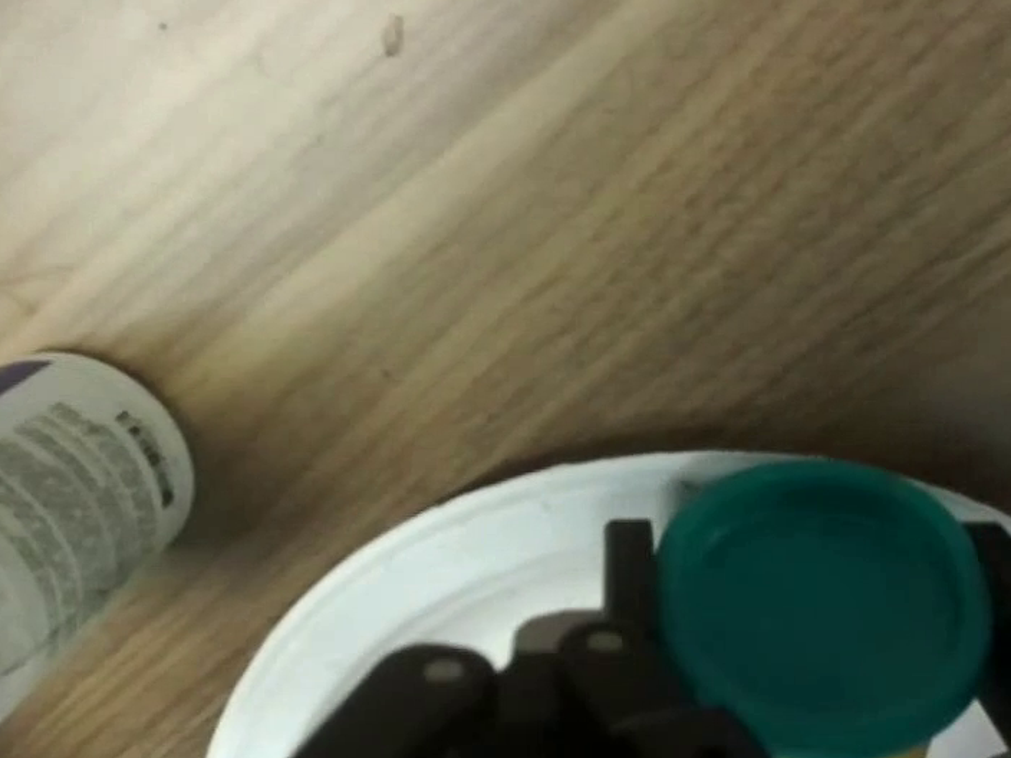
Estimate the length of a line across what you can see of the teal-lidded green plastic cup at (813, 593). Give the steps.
True size ≈ 4.8 cm
Opposite edges: (702, 490), (950, 722)
Apparent size = √((950 − 702)² + (722 − 490)²) = 340 px
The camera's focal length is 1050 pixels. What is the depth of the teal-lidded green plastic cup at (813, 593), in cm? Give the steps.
Distance = focal length × true size / apparent size = 1050 × 4.8 / 340 = 14.8 cm
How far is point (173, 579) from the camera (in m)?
0.222
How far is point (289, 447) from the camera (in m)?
0.205
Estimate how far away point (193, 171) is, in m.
0.184
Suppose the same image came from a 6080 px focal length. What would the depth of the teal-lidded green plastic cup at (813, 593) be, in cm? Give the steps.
Distance = focal length × true size / apparent size = 6080 × 4.8 / 340 = 85.8 cm
